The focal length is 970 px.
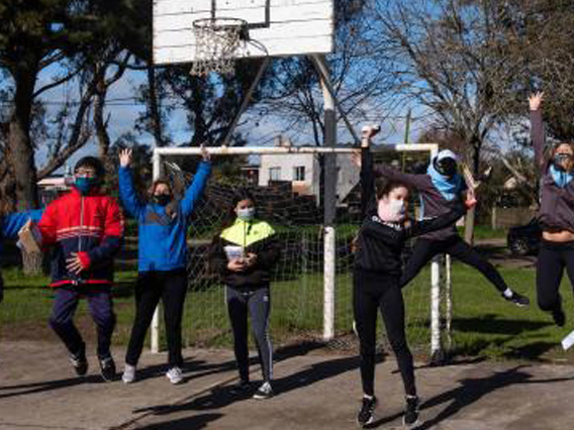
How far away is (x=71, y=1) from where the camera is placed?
21269mm

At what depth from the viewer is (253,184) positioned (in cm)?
1863

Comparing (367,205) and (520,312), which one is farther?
(520,312)

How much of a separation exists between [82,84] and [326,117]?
23.8 meters

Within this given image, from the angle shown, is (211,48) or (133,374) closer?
(133,374)

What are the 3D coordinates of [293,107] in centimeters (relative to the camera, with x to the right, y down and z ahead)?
(24, -398, 3596)

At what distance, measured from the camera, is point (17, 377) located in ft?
31.0

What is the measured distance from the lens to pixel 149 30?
2247 centimetres

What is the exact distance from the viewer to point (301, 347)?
1087 cm

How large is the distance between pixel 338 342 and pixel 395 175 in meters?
3.48

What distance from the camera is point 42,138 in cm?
4470

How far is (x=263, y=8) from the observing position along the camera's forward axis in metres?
11.5

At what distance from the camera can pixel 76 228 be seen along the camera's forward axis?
27.1ft

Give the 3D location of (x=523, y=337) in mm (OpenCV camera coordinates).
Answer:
(2793, 1447, 11440)

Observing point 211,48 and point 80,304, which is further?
point 80,304

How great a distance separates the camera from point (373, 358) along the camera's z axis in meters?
7.18

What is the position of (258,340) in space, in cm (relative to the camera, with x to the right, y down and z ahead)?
(-25, 108, 834)

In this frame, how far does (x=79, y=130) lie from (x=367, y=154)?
87.2 ft

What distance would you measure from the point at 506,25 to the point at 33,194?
1511 cm

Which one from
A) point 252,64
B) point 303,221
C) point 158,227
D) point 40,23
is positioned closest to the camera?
point 158,227

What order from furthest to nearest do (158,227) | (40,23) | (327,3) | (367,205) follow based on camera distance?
(40,23)
(327,3)
(158,227)
(367,205)

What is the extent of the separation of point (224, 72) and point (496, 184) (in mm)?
42045

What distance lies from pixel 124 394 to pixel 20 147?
16.0 m
